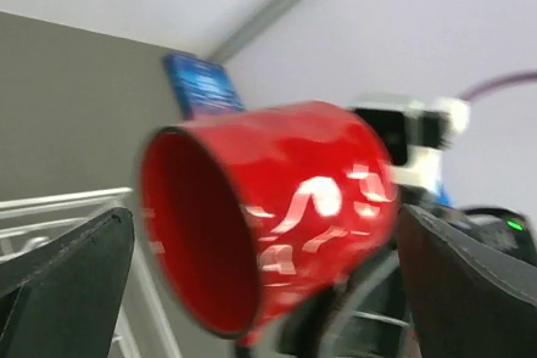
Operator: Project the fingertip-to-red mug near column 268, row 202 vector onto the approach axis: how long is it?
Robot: 1 centimeter
